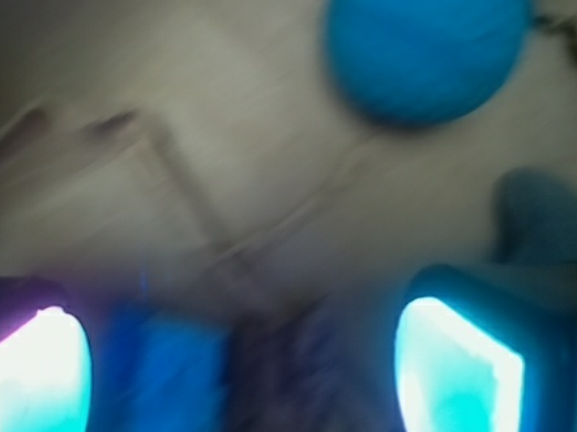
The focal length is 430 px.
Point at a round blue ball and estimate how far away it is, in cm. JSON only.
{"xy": [428, 17], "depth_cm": 8.0}
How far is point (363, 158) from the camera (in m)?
0.110
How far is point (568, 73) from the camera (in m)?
0.111
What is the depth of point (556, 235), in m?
0.106
